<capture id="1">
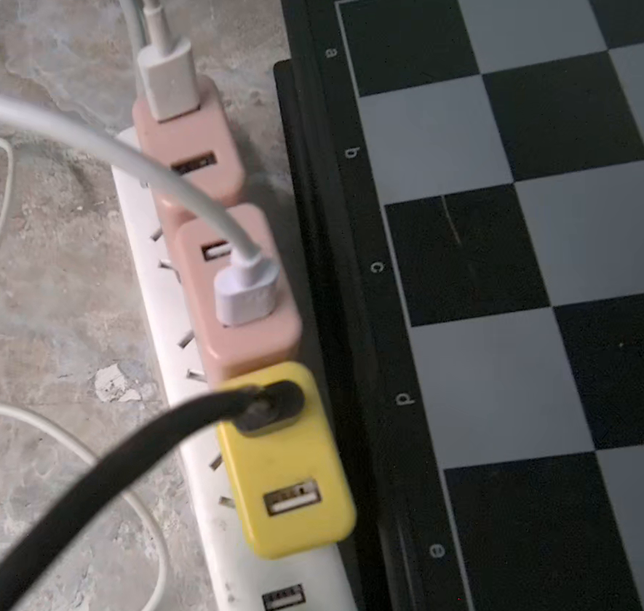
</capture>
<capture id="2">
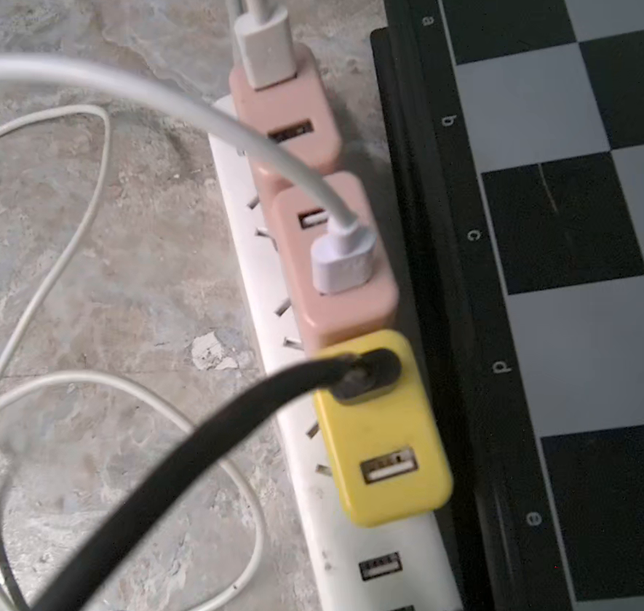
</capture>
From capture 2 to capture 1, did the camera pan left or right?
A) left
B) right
B) right
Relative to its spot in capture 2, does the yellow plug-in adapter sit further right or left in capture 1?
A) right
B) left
B) left
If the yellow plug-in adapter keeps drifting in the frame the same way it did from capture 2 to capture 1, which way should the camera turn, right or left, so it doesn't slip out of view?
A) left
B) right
A) left
